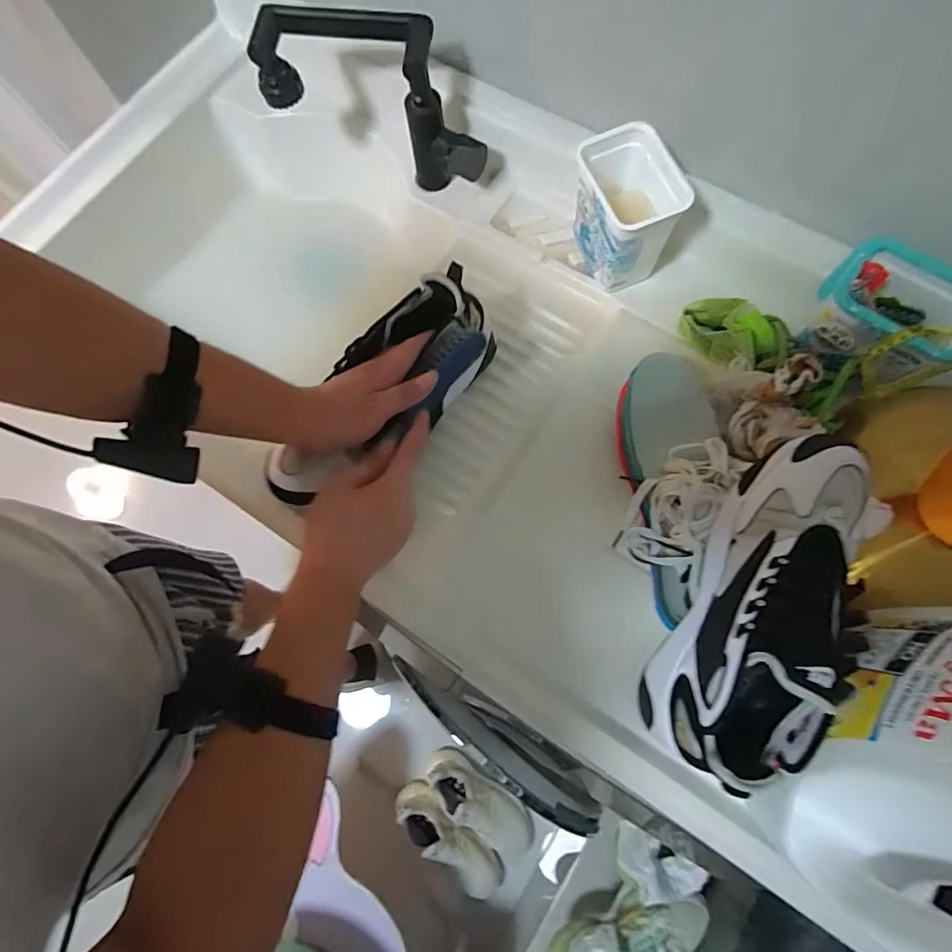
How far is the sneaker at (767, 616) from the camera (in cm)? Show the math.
Opposite edges: (857, 447), (704, 771)
True size across the view ≈ 28.5 cm
Apparent size = √((857 - 704)² + (771 - 447)²) = 358 px
Focal length ≈ 490 px
Depth = focal length × true size / apparent size = 490 × 28.5 / 358 = 39.0 cm
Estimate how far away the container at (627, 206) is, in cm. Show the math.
Opposite edges: (634, 121), (634, 284)
True size across the view ≈ 18.6 cm
Apparent size = 284 - 121 = 163 px
Depth = focal length × true size / apparent size = 490 × 18.6 / 163 = 55.9 cm
